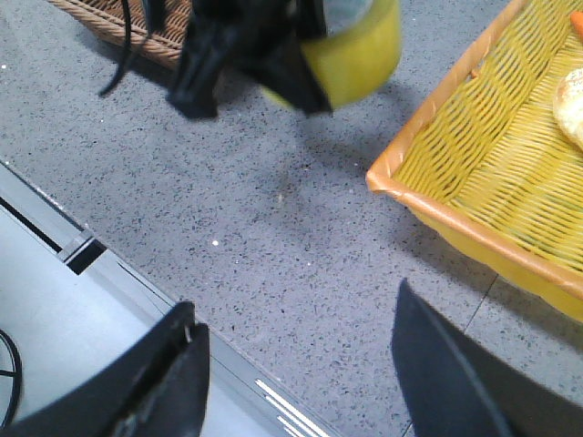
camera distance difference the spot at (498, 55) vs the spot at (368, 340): 2.5 inches.
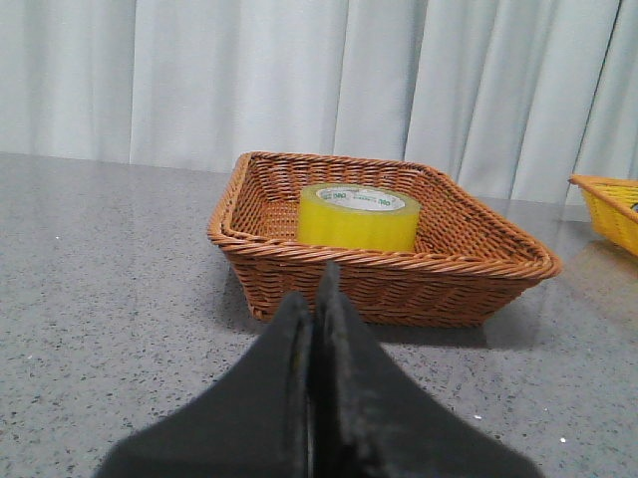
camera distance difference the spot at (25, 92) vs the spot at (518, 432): 18.7 inches.
